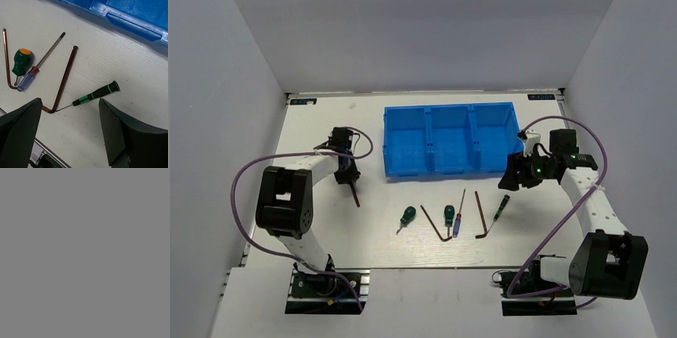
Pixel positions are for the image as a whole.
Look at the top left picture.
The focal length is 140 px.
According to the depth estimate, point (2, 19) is 31.1 centimetres from the camera.
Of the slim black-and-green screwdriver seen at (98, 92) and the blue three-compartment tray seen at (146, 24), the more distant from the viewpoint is the slim black-and-green screwdriver.
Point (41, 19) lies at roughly 27.7 centimetres from the camera.
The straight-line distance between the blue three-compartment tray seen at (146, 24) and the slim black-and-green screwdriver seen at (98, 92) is 12.7 centimetres.
